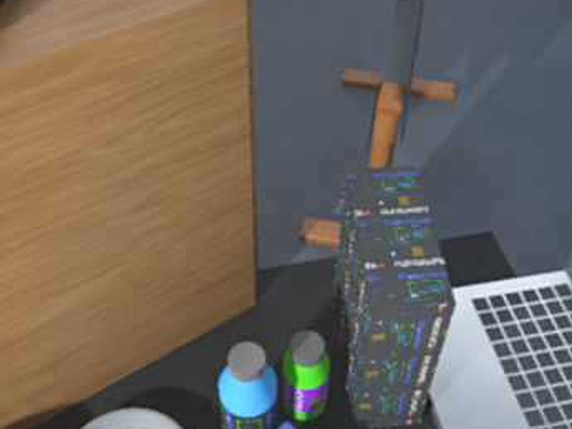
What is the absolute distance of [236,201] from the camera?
25.69 inches

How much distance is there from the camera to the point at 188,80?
0.529 meters

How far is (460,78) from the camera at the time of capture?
1066 millimetres

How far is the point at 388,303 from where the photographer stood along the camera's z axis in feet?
1.800

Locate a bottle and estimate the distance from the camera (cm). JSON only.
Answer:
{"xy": [305, 376], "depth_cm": 64.3}

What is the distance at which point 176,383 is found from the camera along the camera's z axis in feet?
2.365

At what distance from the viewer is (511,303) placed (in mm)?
775

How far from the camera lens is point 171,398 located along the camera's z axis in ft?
2.330
